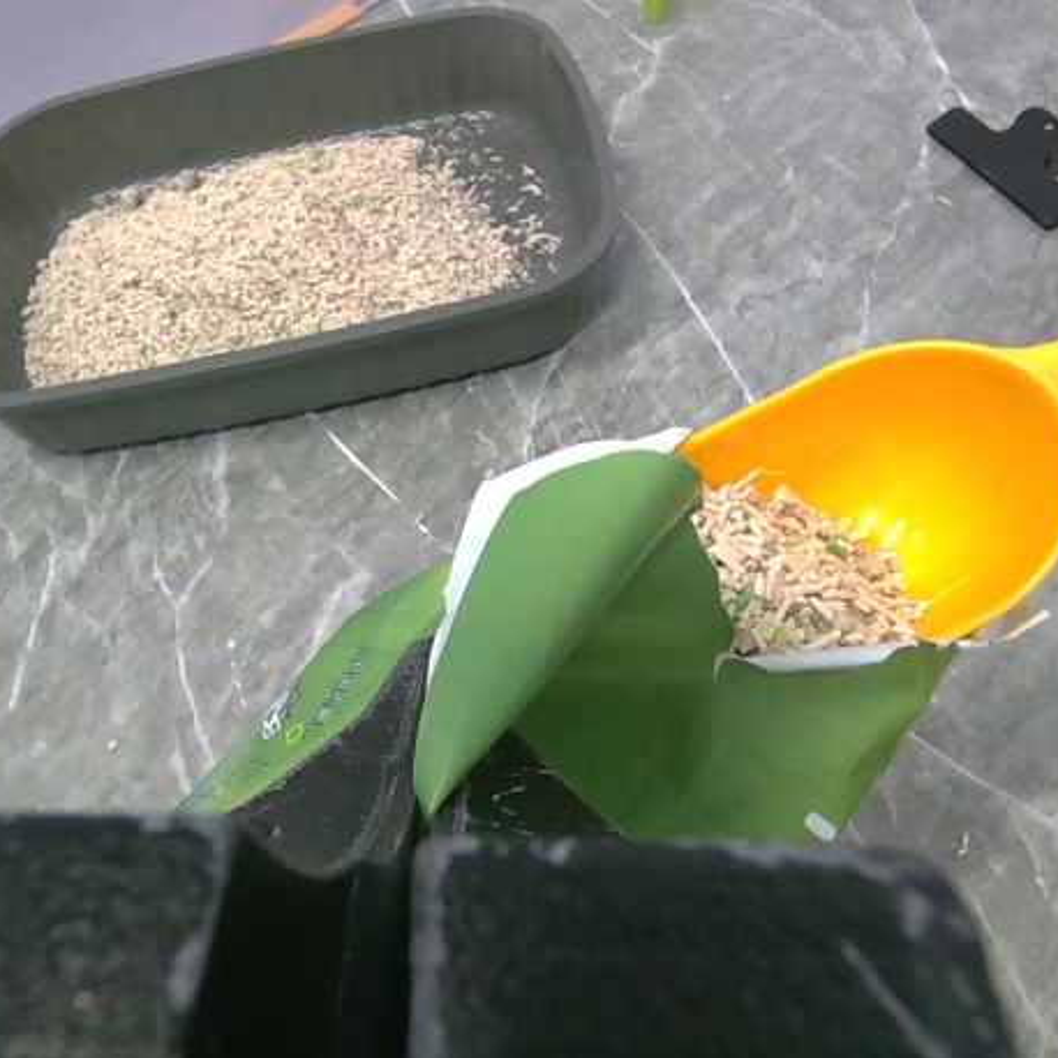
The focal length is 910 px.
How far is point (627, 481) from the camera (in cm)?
10.4
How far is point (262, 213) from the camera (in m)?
0.536
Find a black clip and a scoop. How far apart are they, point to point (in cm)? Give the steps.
Black clip: pixel (1015, 160), depth: about 48.6 cm
Scoop: pixel (955, 451), depth: about 18.0 cm
Gap in the image plane: about 27.5 cm
Depth gap = 48.6 - 18.0 = 30.6 cm
Straight-line distance = sqrt(gap in the image plane^2 + depth gap^2) = sqrt(27.5^2 + 30.6^2) = 41.1 cm
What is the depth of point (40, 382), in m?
0.501
